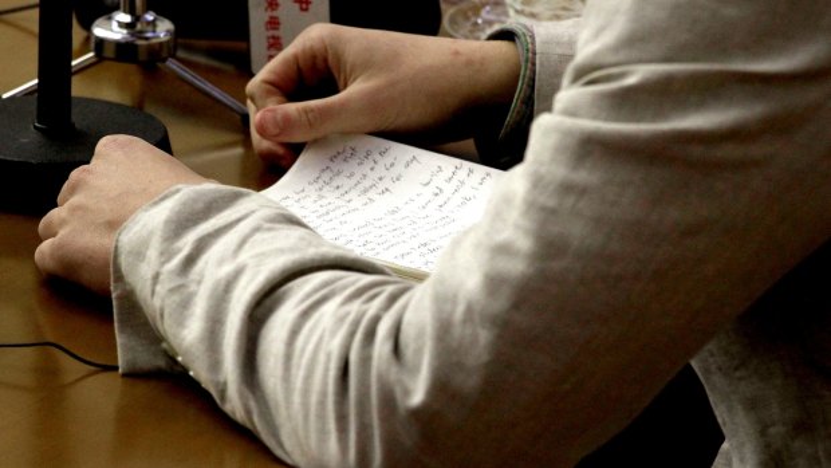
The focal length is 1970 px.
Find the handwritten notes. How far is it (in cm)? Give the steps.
Location: (384, 197)
Edges: (266, 189), (483, 208)
Span in the image = √((483 - 266)² + (208 - 189)²) = 218 px
Actual span ≈ 12.5 cm
Depth = focal length × actual span / span in the image = 1970 × 12.5 / 218 = 113.0 cm
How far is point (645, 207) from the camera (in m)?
0.836
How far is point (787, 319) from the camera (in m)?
0.985
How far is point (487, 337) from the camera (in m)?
0.847
